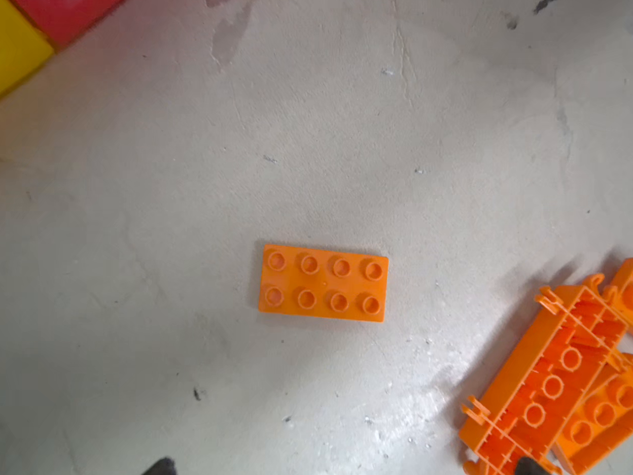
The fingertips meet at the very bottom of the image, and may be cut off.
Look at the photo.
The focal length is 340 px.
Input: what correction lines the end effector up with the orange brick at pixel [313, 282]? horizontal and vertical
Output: Needs 1.3 cm left and 0.8 cm up to point at the orange brick at pixel [313, 282].
